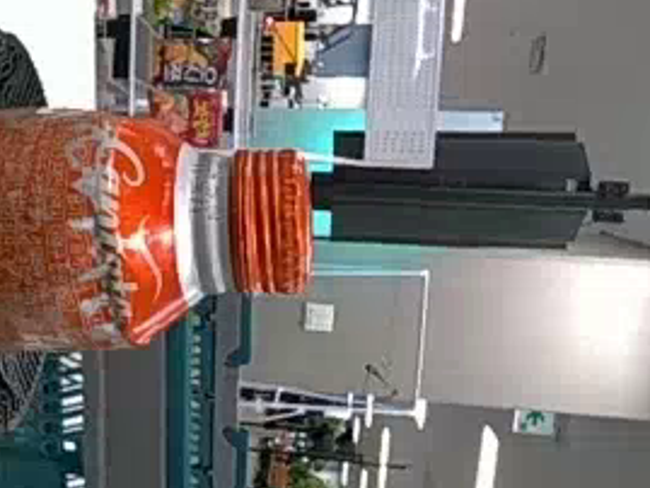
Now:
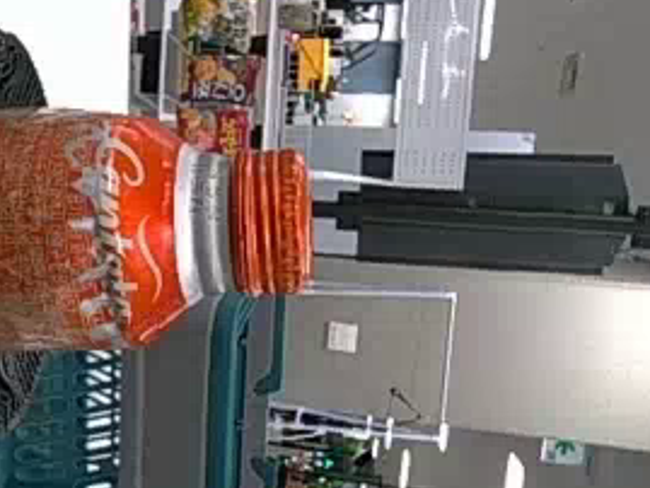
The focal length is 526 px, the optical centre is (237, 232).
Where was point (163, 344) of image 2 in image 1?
hidden
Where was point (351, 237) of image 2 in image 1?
[325, 218]
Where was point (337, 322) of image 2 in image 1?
[313, 303]
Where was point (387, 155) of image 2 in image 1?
[359, 136]
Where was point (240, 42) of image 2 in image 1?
[211, 24]
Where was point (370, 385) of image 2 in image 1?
[348, 363]
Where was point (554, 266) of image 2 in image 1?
[521, 242]
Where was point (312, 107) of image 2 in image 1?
[288, 91]
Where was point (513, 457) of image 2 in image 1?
[487, 429]
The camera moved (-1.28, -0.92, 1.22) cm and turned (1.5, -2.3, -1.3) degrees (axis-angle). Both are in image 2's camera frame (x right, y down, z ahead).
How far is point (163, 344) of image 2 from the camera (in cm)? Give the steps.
In image 1: hidden, so can't triangulate
Estimated depth ≈ 26.0 cm
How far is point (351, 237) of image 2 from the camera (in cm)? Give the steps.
In image 1: (325, 218)
Lens distortion: small
With the camera's turn undone = (325, 218) rotated by (-1.5, 2.3, 1.3) degrees = (347, 234)
Shift in x = 347 − 351 = -4 px, too small to triangulate
Estimated depth ≈ 227.3 cm
